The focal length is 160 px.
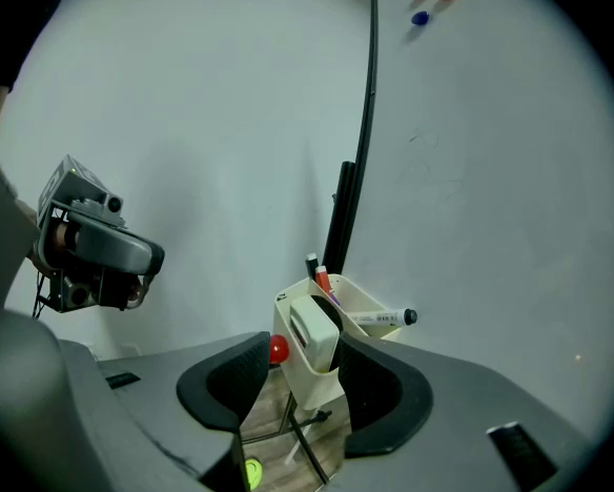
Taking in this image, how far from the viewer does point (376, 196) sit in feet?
0.586

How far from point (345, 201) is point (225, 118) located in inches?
21.41

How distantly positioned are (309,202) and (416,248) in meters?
0.596

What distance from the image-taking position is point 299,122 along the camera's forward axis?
55.5cm

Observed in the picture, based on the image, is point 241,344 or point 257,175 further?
point 257,175

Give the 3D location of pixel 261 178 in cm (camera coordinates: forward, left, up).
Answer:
(55.7, 16.9, 25.5)

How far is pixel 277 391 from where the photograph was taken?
0.751 m

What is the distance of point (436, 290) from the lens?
0.111 m

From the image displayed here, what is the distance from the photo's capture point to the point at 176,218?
17.51 inches

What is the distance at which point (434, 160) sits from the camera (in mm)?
115

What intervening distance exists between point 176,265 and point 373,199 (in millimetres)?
648

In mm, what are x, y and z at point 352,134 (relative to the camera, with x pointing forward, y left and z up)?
(692, -229, 560)

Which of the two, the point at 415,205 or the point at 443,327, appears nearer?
the point at 443,327

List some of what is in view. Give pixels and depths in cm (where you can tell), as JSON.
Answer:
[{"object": "cream bin", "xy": [300, 384], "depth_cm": 12.3}, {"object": "whiteboard", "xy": [492, 175]}]

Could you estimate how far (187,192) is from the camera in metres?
0.444

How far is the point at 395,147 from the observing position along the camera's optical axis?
0.152 m

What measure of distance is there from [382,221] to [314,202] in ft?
1.834

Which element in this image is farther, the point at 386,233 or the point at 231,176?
the point at 231,176
